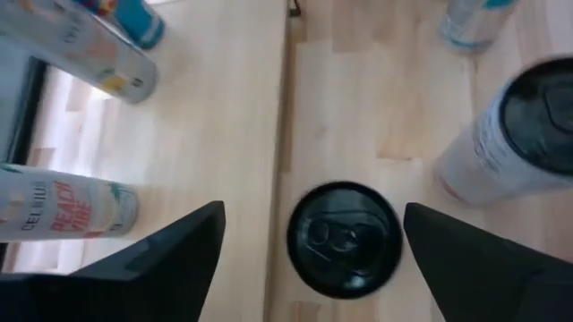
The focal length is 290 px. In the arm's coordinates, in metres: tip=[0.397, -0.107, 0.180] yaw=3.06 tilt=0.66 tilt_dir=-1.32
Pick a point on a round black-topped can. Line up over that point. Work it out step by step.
Round black-topped can: at (345, 239)
Going straight down, the gripper lands at: (327, 220)
Error right in the image ≈ 0.008 m
Error up in the image ≈ -0.009 m
Image right, in the arm's axes = (cos(yaw), sin(yaw)) = (cos(3.06), sin(3.06)) = (-0.997, 0.082)
Image up, in the arm's axes = (-sin(yaw), cos(yaw)) = (-0.082, -0.997)
Move = error right × image right + error up × image up = 0.008 × (-0.997, 0.082) + (-0.009) × (-0.082, -0.997) = (-0.007, 0.010) m
Target = tip + move = (0.397, -0.107) + (-0.007, 0.010) = (0.390, -0.097) m
Length of the move = √((-0.007)² + 0.010²) = 0.012 m
Lined up to begin with (within 0.02 m)? 0.012 < 0.02, so yes
